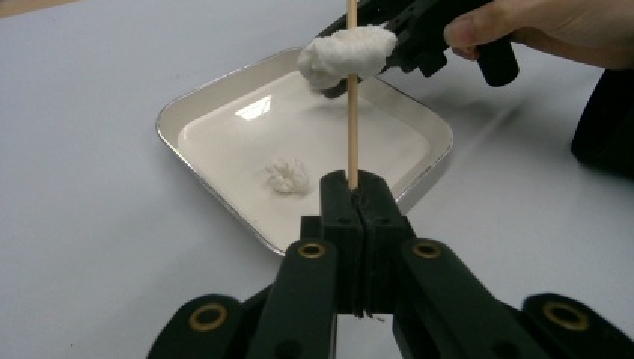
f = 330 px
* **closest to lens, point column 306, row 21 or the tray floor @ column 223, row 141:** tray floor @ column 223, row 141
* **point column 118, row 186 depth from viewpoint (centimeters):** 18.9
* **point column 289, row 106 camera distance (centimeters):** 24.5
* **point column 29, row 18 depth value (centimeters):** 30.0
